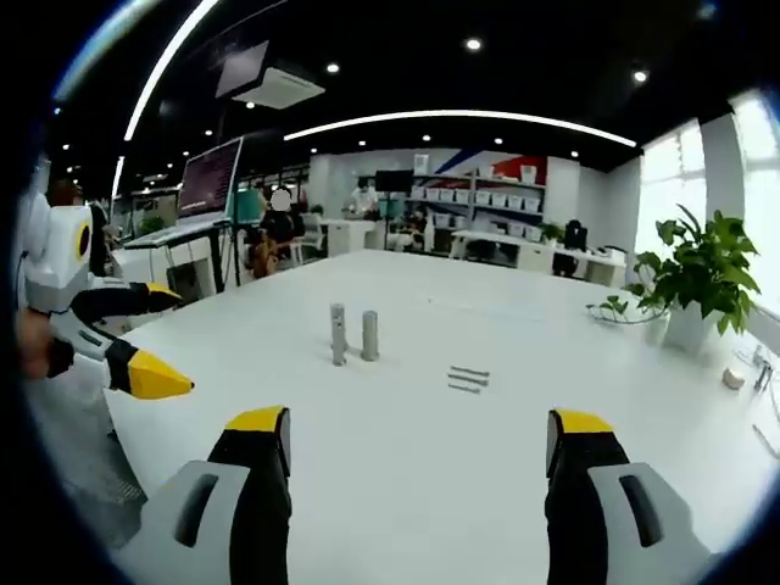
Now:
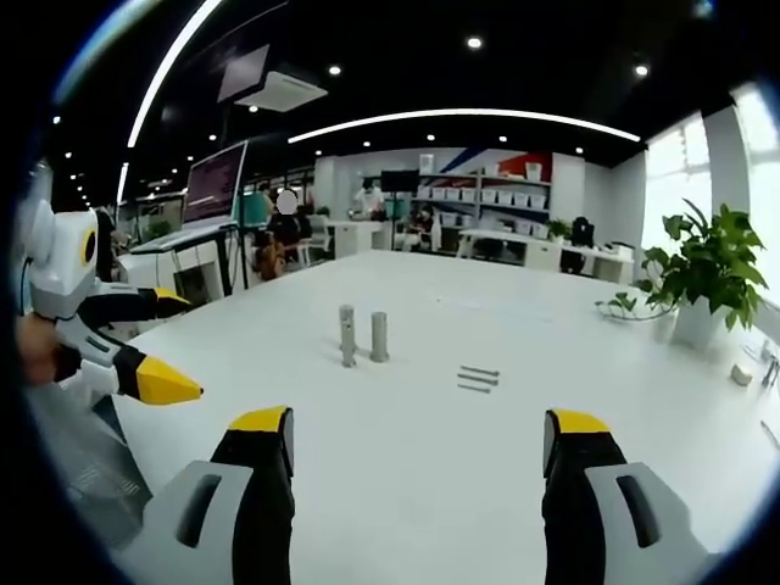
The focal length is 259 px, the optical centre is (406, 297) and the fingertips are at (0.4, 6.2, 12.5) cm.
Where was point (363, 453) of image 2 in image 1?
[355, 454]
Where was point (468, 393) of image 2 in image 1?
[458, 393]
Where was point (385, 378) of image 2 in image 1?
[377, 377]
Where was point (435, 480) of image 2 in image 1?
[427, 482]
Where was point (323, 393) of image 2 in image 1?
[315, 391]
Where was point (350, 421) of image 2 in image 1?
[341, 420]
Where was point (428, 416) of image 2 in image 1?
[419, 416]
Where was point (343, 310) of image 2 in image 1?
[334, 308]
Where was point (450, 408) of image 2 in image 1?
[441, 409]
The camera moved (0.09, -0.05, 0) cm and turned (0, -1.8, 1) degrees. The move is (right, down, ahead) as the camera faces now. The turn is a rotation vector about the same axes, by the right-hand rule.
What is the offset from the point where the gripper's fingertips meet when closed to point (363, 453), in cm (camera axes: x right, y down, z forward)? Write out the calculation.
Same point in image 1: (355, 454)
Lens distortion: too large to triangulate
Depth: about 19.2 cm
Right of the camera: about -3.7 cm
Down from the camera: about 13.6 cm
Offset = (right, down, depth) - fingertips = (-3.7, 13.6, 19.2) - (0.4, 6.2, 12.5) = (-4.1, 7.4, 6.7) cm
Between the fingers? no
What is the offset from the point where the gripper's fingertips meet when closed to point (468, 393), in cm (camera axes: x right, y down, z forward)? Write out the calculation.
Same point in image 1: (458, 393)
Lens distortion: small
Without the rotation = (458, 393) rotated by (0, 1.8, -1) degrees = (468, 393)
Shift in x = 468 - 468 = 0 px, too small to triangulate
Depth: about 27.7 cm
Right of the camera: about 7.1 cm
Down from the camera: about 11.0 cm
Offset = (right, down, depth) - fingertips = (7.1, 11.0, 27.7) - (0.4, 6.2, 12.5) = (6.7, 4.8, 15.2) cm
Between the fingers? no
